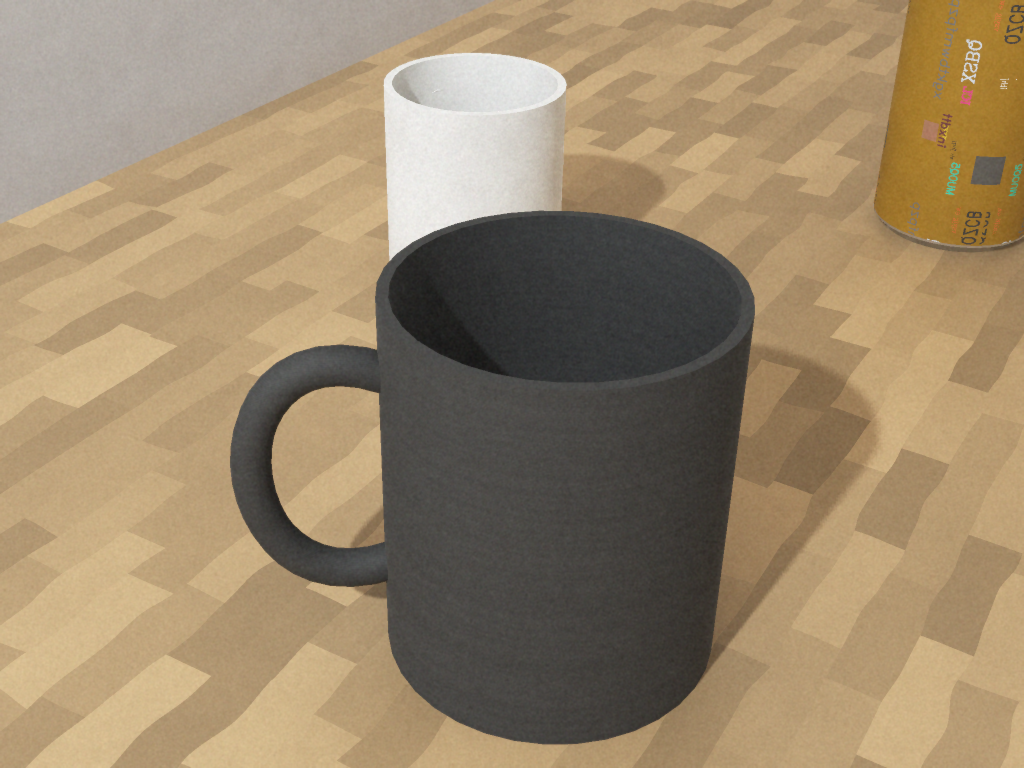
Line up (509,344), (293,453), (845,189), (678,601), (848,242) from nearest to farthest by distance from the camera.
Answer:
(678,601), (509,344), (293,453), (848,242), (845,189)

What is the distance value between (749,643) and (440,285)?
0.127m

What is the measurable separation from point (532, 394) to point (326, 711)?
0.370 ft

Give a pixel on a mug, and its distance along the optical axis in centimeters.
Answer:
(535,484), 29.1 centimeters

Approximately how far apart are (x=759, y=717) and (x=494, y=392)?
0.397 feet

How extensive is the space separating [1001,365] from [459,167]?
0.684 feet

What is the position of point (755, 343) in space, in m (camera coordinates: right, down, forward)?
(0.090, -0.015, 0.501)

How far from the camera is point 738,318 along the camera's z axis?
1.040 ft

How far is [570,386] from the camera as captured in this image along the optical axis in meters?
0.279

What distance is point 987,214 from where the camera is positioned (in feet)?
1.823

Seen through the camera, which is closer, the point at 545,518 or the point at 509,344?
the point at 545,518

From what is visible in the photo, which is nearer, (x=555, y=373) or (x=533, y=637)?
(x=533, y=637)

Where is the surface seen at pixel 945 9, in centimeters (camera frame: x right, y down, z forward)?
(16.8, -14.5, 52.4)

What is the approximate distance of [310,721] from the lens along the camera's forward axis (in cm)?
33.7

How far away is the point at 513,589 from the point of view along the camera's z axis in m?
0.307

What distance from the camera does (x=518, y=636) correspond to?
31.4 centimetres

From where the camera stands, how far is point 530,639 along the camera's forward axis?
314mm

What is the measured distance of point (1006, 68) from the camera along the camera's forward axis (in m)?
0.523
